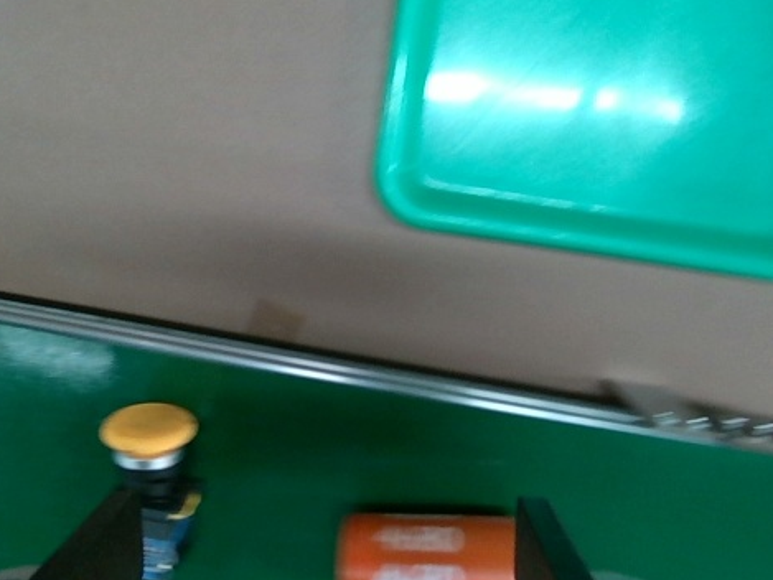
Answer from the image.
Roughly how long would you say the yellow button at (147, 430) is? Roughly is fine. approximately 0.04 metres
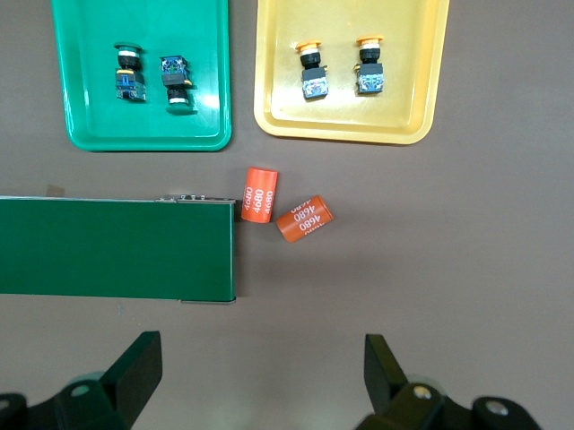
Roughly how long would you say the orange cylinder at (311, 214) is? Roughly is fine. approximately 0.08 metres
